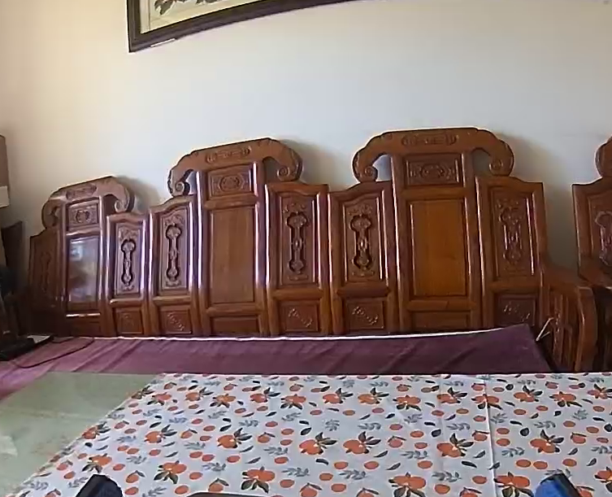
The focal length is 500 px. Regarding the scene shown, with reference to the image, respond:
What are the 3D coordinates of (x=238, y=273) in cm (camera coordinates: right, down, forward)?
(-23.7, 8.6, 175.7)

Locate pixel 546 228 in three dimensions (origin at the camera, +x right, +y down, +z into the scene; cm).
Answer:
(75.4, -8.8, 146.0)

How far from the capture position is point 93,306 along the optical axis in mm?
1955

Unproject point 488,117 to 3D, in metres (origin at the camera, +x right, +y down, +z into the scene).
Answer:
(0.589, -0.452, 1.550)

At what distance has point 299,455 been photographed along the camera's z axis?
26.75 inches

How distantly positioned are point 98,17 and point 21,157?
759 mm

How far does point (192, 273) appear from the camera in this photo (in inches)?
71.49

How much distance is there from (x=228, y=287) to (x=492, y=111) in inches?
42.87

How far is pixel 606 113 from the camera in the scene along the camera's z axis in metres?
1.422

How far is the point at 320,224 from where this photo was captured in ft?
5.520

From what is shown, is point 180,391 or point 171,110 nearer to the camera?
point 180,391

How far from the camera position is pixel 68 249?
203.0 cm

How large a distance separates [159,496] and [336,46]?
4.993 feet

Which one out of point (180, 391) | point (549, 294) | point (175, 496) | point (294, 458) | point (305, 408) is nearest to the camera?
point (175, 496)

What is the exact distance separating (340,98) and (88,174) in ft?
3.661

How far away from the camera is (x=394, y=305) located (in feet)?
5.176

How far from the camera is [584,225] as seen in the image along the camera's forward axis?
1.422 m

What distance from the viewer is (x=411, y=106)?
5.318 ft

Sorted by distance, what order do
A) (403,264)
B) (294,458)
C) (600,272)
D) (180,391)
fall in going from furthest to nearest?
(403,264)
(600,272)
(180,391)
(294,458)

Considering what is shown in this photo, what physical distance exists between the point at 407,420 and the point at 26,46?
94.60 inches

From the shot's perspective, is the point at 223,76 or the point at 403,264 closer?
the point at 403,264

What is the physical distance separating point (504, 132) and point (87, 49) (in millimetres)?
1731

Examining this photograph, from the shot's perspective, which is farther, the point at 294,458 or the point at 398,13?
the point at 398,13
